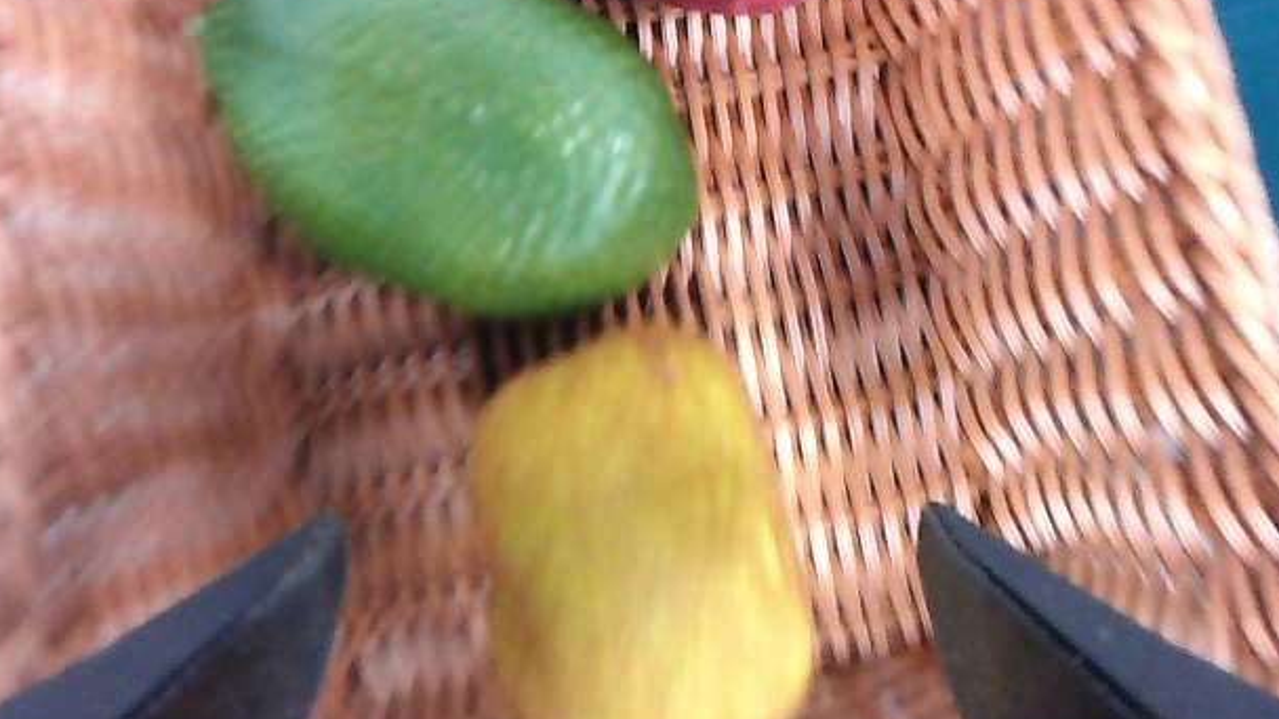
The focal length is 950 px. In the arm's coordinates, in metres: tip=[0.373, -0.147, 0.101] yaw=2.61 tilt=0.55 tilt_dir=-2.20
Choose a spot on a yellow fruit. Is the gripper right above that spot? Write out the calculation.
Yellow fruit: pixel (642, 579)
Where the gripper would land: (636, 529)
Gap right in the picture ≈ 0.000 m
Gap up in the picture ≈ -0.007 m
Picture right, in the arm's axes = (cos(yaw), sin(yaw)) = (cos(2.61), sin(2.61)) = (-0.862, 0.507)
Picture up, in the arm's axes = (-sin(yaw), cos(yaw)) = (-0.507, -0.862)
Move = gap right * picture right + gap up * picture up = 0.000 * (-0.862, 0.507) + (-0.007) * (-0.507, -0.862) = (0.004, 0.006) m
New position = tip + move = (0.373, -0.147) + (0.004, 0.006) = (0.377, -0.141) m
Distance to move = sqrt(0.004^2 + 0.006^2) = 0.007 m
Lined up (within 0.02 m)? 0.007 < 0.02, so yes
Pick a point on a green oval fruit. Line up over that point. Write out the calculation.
Green oval fruit: pixel (453, 129)
Where the gripper would land: (636, 529)
Gap right in the picture ≈ -0.028 m
Gap up in the picture ≈ 0.059 m
Picture right, in the arm's axes = (cos(yaw), sin(yaw)) = (cos(2.61), sin(2.61)) = (-0.862, 0.507)
Picture up, in the arm's axes = (-sin(yaw), cos(yaw)) = (-0.507, -0.862)
Move = gap right * picture right + gap up * picture up = -0.028 * (-0.862, 0.507) + 0.059 * (-0.507, -0.862) = (-0.006, -0.065) m
New position = tip + move = (0.373, -0.147) + (-0.006, -0.065) = (0.367, -0.212) m
Distance to move = sqrt((-0.006)^2 + (-0.065)^2) = 0.065 m
Lined up before moving (within 0.02 m)? 0.065 >= 0.02, so no
